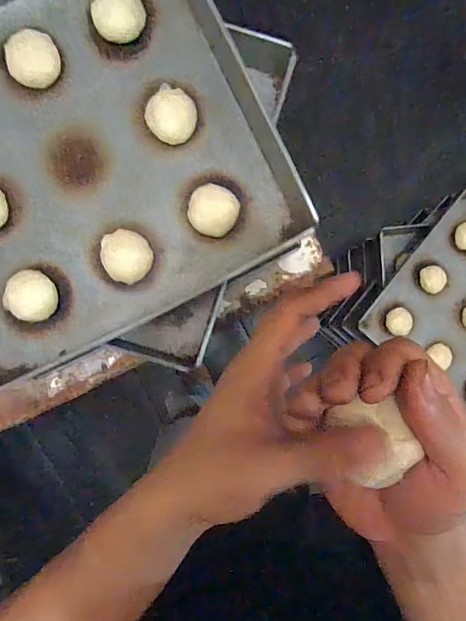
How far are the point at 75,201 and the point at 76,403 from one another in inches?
11.86

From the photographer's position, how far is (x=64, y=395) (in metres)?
0.62

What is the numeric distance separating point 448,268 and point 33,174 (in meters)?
0.83

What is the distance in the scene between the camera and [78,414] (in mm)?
627

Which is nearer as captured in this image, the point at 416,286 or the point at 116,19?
the point at 116,19

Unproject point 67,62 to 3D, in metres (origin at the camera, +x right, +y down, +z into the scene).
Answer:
(-0.190, -0.284, 0.497)

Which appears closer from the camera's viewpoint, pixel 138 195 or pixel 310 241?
pixel 138 195

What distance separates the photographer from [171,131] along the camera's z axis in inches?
19.19

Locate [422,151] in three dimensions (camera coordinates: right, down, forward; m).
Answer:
(0.777, -0.644, 1.711)

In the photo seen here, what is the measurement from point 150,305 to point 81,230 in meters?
0.12

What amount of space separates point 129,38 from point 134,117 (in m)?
0.08

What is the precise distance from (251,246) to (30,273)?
0.26 m

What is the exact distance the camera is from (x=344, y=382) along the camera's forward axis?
172mm

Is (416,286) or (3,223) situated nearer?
(3,223)

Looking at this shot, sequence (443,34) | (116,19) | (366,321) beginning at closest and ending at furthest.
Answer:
1. (116,19)
2. (366,321)
3. (443,34)

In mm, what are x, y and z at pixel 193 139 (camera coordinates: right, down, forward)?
(-47, -201, 503)

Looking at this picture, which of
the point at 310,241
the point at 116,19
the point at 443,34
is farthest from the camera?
the point at 443,34

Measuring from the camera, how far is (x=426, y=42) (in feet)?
5.24

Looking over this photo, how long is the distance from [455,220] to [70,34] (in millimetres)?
797

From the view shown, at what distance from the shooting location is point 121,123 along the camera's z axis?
1.652 ft

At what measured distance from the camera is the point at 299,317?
24.6 cm

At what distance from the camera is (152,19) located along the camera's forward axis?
1.640 ft

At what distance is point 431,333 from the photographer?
919 mm
